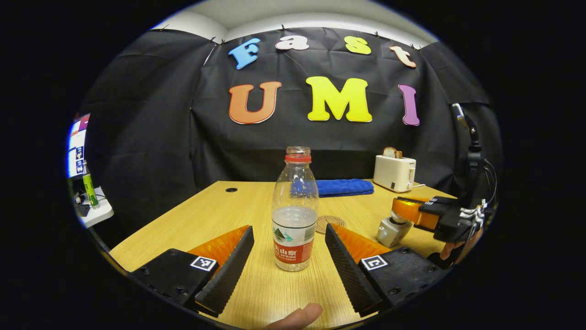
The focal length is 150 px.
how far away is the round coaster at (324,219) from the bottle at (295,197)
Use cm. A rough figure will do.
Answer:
about 24 cm
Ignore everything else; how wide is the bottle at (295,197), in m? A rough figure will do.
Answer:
about 0.05 m
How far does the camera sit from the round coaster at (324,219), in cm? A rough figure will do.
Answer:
about 34 cm
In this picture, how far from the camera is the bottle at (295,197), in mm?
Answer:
about 146 mm
